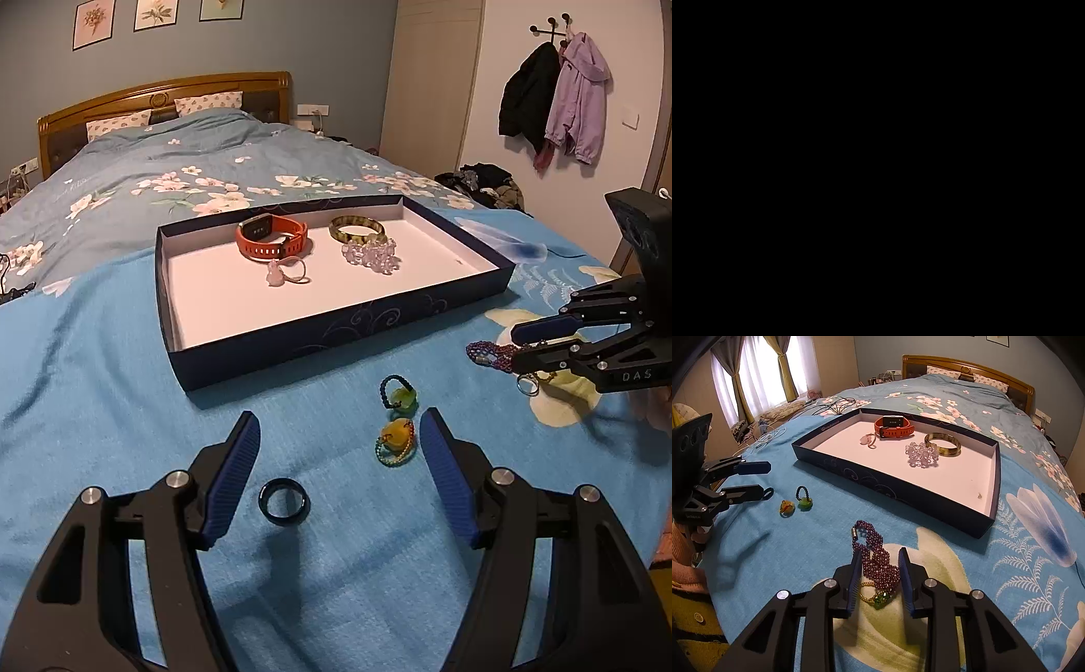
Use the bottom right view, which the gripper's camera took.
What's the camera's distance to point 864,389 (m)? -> 1.024
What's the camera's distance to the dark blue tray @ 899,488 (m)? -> 0.149
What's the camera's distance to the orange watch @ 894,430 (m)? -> 0.237
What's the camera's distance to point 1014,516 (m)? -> 0.140
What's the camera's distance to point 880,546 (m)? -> 0.135
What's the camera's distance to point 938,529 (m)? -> 0.141
